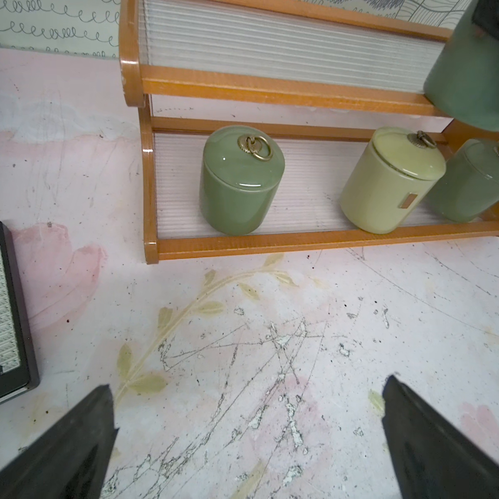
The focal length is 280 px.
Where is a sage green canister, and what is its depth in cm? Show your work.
Location: (243, 156)
Endpoints: (202, 167), (275, 193)
Apparent span = √((275 − 202)² + (193 − 167)²) = 77 px
True span ≈ 6.7 cm
Distance from the camera = focal length × true span / apparent span = 280 × 6.7 / 77 = 24.4 cm
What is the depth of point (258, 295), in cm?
29.0
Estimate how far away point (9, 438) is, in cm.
19.8
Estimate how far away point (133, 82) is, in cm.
16.4
